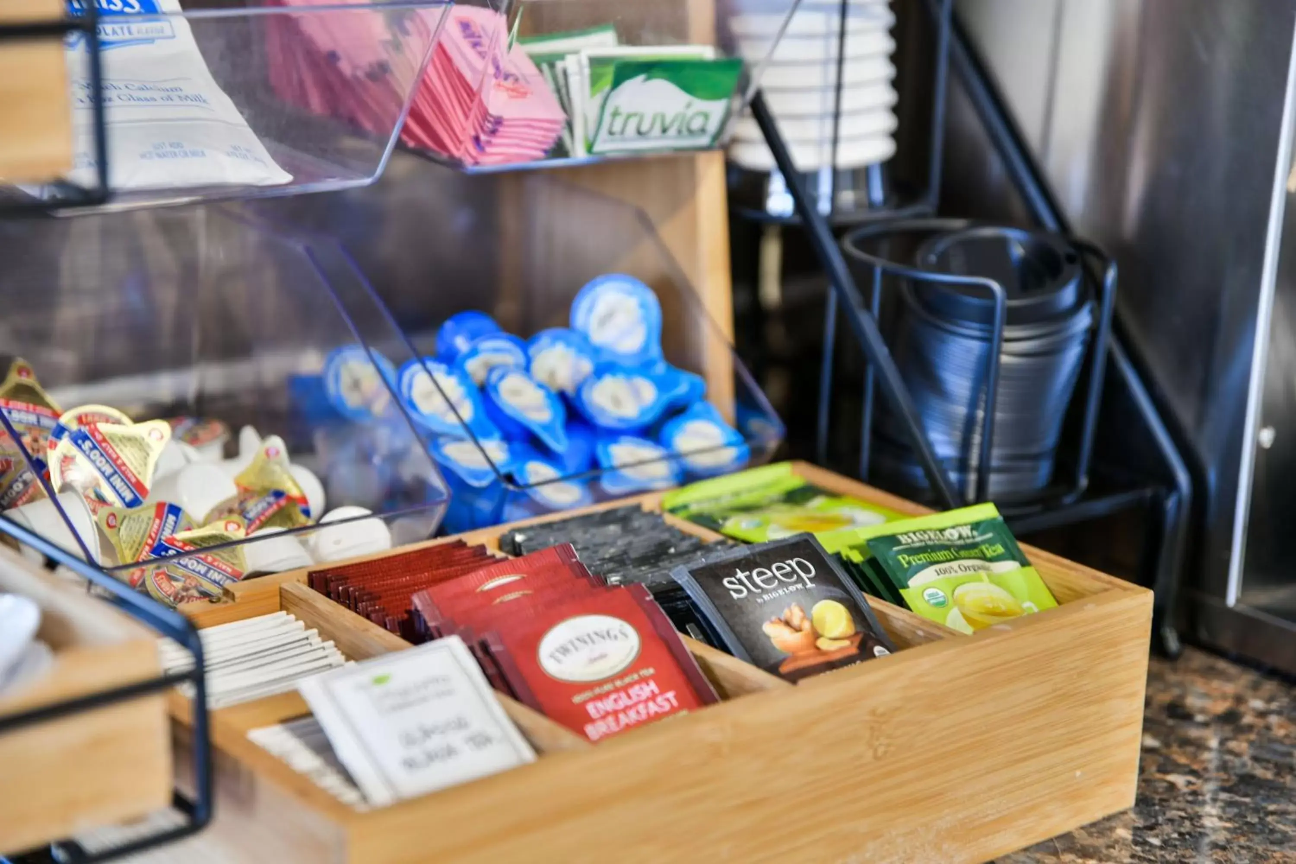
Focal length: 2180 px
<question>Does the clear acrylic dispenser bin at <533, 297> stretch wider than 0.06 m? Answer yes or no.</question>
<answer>Yes</answer>
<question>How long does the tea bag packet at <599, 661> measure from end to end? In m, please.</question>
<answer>0.071</answer>
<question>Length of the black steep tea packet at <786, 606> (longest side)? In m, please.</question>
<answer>0.075</answer>
